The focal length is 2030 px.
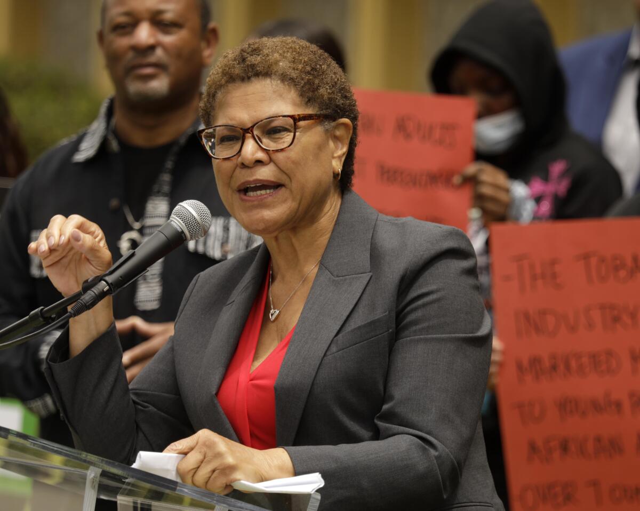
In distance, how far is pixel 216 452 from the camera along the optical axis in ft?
13.0

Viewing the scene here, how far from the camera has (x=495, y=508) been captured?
4.42m

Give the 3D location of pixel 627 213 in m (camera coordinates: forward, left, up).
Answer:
(7.51, -1.14, 0.16)

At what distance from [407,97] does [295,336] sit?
3.72 metres

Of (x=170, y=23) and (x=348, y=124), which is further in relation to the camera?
(x=170, y=23)

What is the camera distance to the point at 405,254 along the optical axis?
14.9 feet

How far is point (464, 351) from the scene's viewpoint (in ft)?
14.2

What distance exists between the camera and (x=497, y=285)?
715 centimetres

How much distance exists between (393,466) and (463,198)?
390 cm

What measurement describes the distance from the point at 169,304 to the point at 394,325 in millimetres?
2308

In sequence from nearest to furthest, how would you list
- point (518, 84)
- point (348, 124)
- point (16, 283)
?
point (348, 124) < point (16, 283) < point (518, 84)

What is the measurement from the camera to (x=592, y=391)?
7.03 meters

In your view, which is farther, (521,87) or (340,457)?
(521,87)

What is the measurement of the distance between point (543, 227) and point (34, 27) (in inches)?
926

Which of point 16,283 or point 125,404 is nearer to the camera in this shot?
point 125,404

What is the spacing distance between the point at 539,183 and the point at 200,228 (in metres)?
3.88

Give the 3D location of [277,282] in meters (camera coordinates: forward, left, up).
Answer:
(5.10, 0.11, -0.07)

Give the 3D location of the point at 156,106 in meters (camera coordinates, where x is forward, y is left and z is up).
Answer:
(7.13, 0.57, 0.52)

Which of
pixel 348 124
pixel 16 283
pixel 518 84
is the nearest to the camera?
pixel 348 124

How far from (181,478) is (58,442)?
10.0 feet

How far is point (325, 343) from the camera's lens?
443 cm

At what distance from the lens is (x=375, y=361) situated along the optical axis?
440 centimetres

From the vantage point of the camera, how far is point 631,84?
33.4ft
